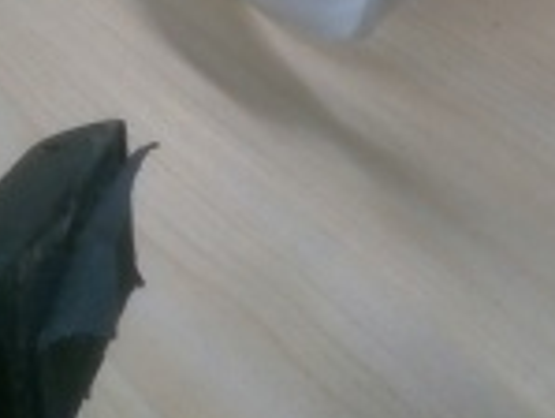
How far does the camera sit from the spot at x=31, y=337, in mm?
About 70 mm
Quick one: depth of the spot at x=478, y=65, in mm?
About 170 mm
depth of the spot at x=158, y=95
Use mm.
About 171 mm
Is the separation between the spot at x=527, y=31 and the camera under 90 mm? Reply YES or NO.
NO
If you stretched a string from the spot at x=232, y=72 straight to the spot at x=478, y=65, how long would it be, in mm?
About 53 mm
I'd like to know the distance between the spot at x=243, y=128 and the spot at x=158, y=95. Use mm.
About 21 mm
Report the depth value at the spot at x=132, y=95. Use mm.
About 171 mm
